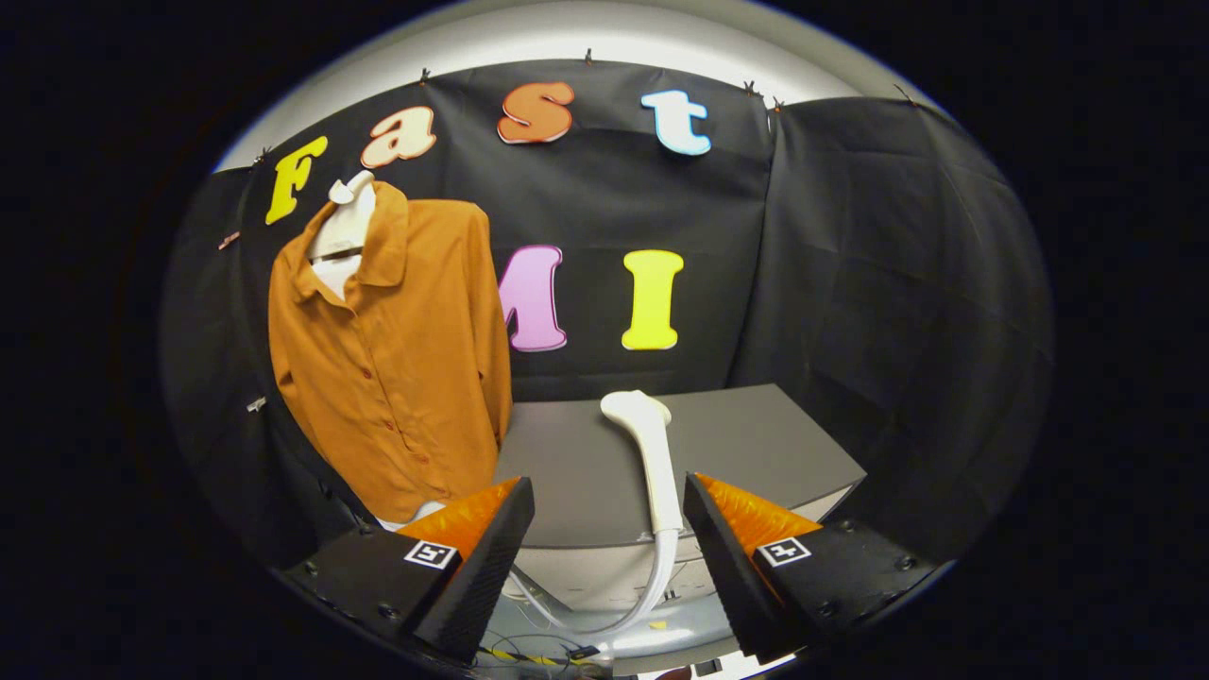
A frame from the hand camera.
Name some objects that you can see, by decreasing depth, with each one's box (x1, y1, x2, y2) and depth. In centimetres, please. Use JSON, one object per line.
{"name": "yellow letter", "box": [622, 250, 684, 350], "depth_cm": 79.7}
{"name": "purple letter", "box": [499, 246, 567, 352], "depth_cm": 75.5}
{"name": "black curtain", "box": [241, 60, 773, 401], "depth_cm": 67.7}
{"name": "white handheld garment steamer", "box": [413, 390, 683, 635], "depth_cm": 41.9}
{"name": "orange button-up shirt", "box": [268, 181, 512, 522], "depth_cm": 34.3}

